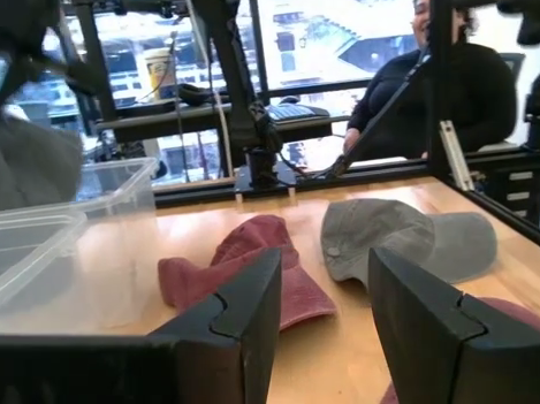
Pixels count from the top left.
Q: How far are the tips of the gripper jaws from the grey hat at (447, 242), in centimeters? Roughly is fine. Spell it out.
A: thirty-six centimetres
